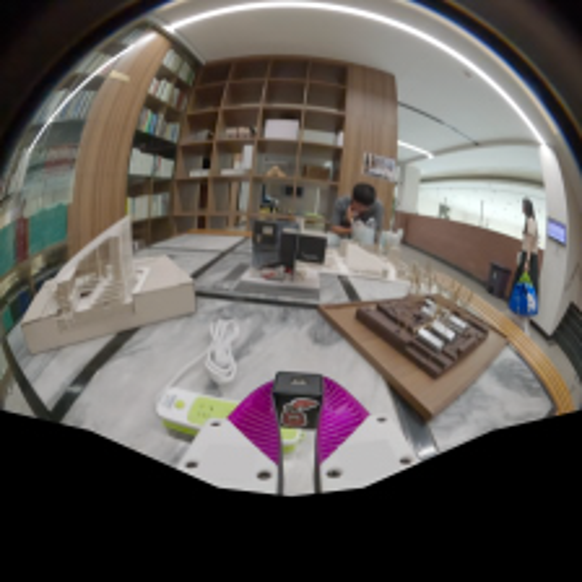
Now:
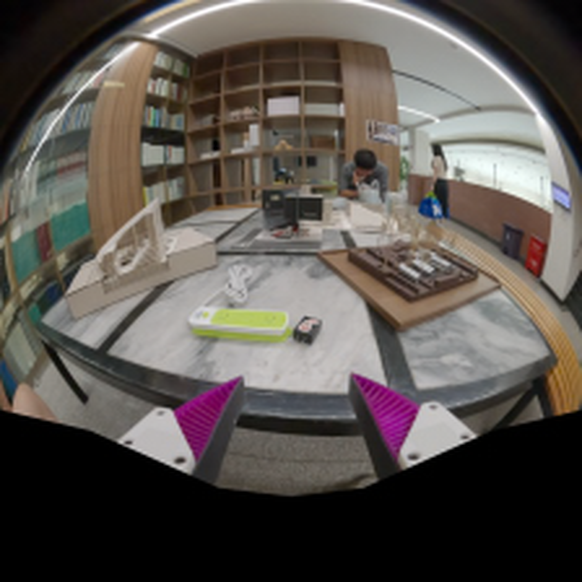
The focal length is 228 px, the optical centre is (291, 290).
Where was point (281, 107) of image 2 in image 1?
[279, 130]
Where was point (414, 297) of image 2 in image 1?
[439, 373]
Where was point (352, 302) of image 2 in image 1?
[371, 383]
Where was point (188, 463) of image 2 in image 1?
on the gripper
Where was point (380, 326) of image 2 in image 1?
[408, 416]
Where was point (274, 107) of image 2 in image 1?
[271, 129]
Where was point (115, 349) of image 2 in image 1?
[68, 421]
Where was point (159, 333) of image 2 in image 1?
[120, 413]
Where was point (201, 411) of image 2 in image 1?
on the gripper
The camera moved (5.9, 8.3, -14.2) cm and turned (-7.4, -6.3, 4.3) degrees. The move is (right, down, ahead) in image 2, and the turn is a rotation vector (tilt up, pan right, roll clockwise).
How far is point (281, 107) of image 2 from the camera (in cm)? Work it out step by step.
In image 1: (279, 130)
Lens distortion: too large to triangulate
Estimated depth ~ 235.2 cm
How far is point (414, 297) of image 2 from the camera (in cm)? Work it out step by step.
In image 1: (439, 373)
Lens distortion: too large to triangulate
Estimated depth ~ 49.6 cm
